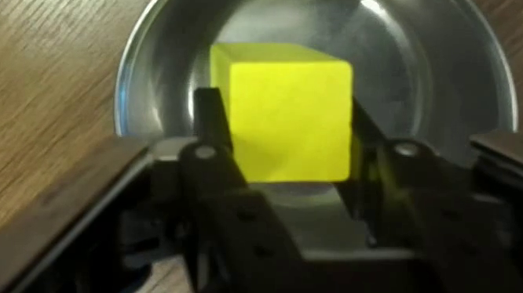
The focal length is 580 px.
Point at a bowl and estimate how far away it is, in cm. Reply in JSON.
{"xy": [426, 41], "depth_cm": 20.9}
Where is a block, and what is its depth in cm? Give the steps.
Pixel: (289, 121)
Edge pixels: (226, 113), (352, 113)
Size in pixels = 352 − 226 = 126 px
Actual size ≈ 3.3 cm
Distance = focal length × actual size / size in pixels = 580 × 3.3 / 126 = 15.2 cm
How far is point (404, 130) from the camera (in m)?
0.222
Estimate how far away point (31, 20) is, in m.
0.248
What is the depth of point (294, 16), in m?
0.223
